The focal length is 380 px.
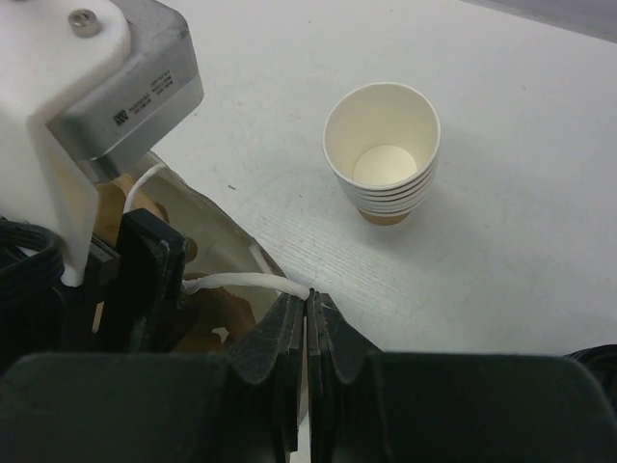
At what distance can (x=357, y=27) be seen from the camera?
0.51 meters

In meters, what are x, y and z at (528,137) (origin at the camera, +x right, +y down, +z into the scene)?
(0.255, -0.106, 0.431)

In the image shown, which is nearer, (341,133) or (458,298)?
(341,133)

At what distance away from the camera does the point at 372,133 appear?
347mm

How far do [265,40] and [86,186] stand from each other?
495 millimetres

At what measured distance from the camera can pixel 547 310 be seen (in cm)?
38.6

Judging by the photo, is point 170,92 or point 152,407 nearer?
point 152,407

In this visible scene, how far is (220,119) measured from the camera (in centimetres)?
51.1

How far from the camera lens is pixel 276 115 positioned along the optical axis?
497mm

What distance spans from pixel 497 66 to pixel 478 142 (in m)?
0.10

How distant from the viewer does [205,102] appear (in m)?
0.52

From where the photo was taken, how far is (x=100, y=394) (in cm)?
3.0

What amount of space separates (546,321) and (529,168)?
0.550ft

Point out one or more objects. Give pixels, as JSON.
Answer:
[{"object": "thin white handle cord", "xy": [241, 283]}]

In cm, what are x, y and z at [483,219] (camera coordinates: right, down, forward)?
(19.6, -1.2, 41.9)

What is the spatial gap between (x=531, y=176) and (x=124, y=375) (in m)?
0.48

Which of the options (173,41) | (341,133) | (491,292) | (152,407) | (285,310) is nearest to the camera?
(152,407)

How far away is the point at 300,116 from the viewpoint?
490 millimetres
